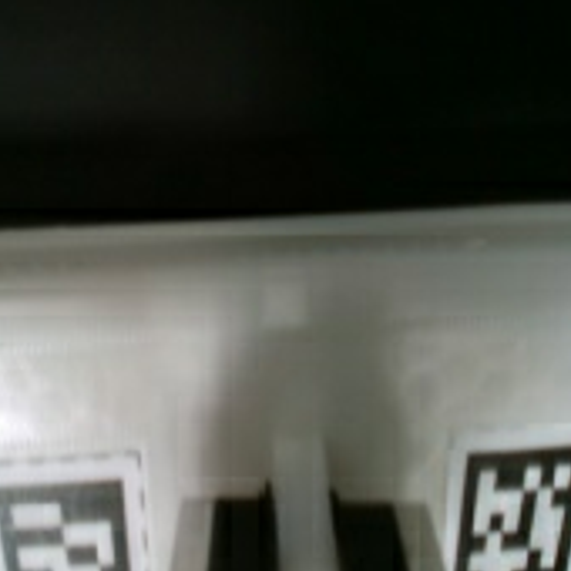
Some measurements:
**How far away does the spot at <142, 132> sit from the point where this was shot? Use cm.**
8.6 cm

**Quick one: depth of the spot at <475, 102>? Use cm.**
8.9 cm

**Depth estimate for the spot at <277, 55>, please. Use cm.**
8.4 cm

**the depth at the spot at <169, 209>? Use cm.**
9.0 cm

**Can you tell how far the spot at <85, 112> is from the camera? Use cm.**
8.4 cm

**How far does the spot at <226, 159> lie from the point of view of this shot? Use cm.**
8.8 cm

